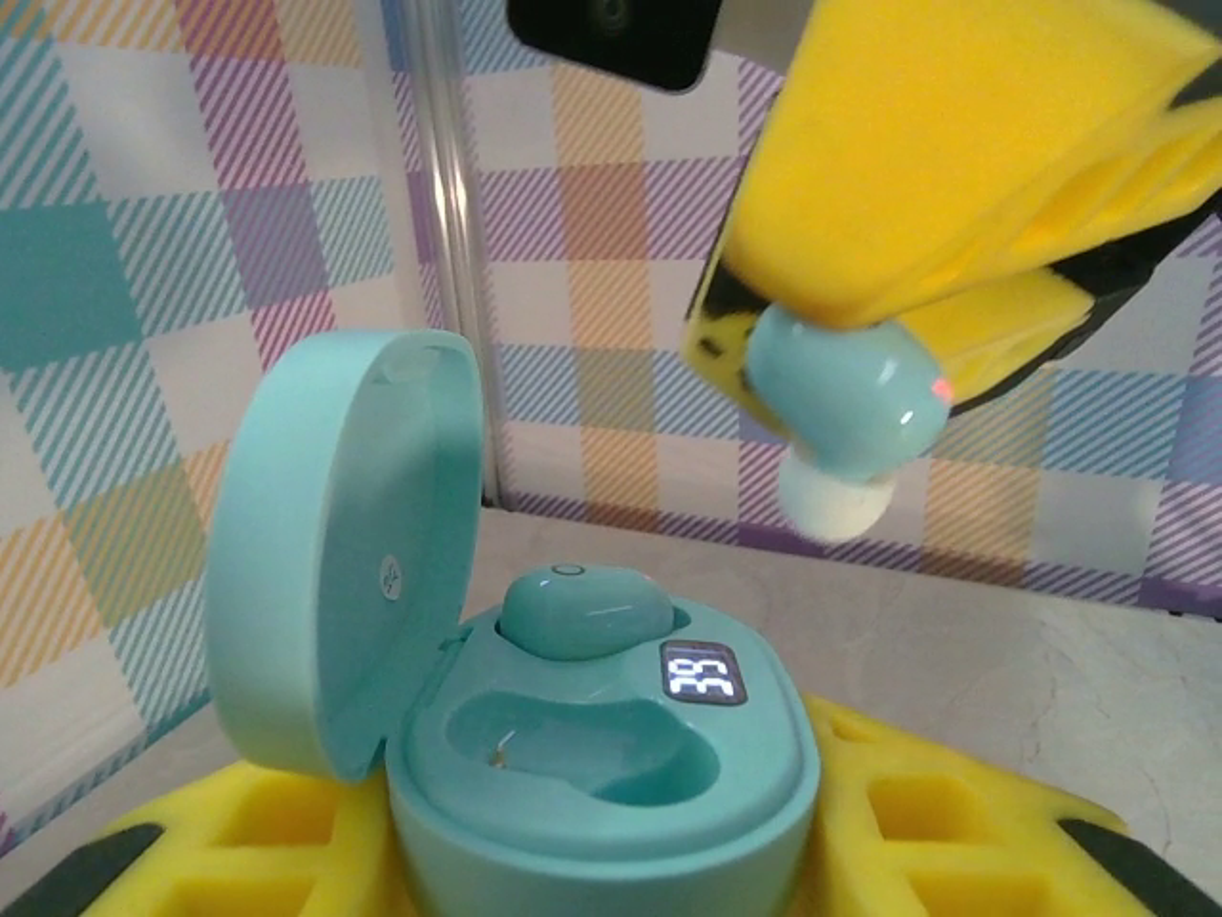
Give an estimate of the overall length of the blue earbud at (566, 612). approx. 2.0 centimetres
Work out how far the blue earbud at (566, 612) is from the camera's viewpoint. approx. 8.4 centimetres
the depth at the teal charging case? approx. 6.9 centimetres
